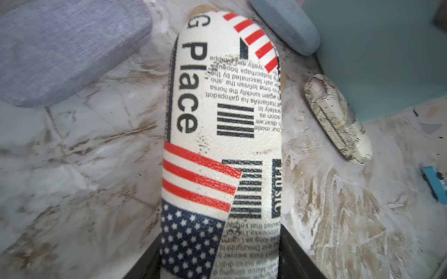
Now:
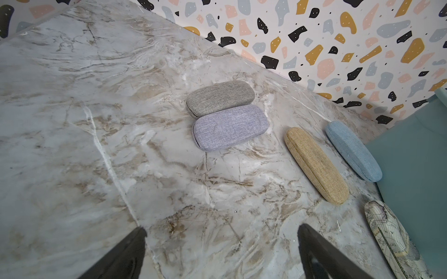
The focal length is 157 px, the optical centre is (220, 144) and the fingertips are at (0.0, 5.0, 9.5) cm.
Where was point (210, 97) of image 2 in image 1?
out of view
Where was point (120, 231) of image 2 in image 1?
out of view
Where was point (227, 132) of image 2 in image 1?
[58, 52]
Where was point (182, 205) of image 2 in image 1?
[31, 217]
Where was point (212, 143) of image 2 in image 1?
[30, 87]
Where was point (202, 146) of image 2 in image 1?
[12, 100]
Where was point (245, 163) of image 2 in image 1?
[135, 97]
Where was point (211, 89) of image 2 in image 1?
out of view
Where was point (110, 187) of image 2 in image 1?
out of view
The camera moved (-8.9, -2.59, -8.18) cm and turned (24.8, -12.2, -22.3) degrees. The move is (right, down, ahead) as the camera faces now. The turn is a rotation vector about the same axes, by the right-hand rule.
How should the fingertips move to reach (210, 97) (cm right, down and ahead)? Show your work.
In image 1: out of view, so can't triangulate
Depth ≈ 28.4 cm
Right of the camera ≈ -1.9 cm
Down from the camera ≈ -8.0 cm
Offset = (right, down, depth) - fingertips = (-1.9, -8.0, 28.4) - (0.0, 5.0, 9.5) = (-1.9, -13.0, 18.9) cm
Between the fingers? no
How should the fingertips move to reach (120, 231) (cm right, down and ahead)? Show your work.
In image 1: out of view, so can't triangulate
Depth ≈ 17.9 cm
Right of the camera ≈ -11.4 cm
Down from the camera ≈ 9.3 cm
Offset = (right, down, depth) - fingertips = (-11.4, 9.3, 17.9) - (0.0, 5.0, 9.5) = (-11.4, 4.3, 8.4) cm
Between the fingers? no
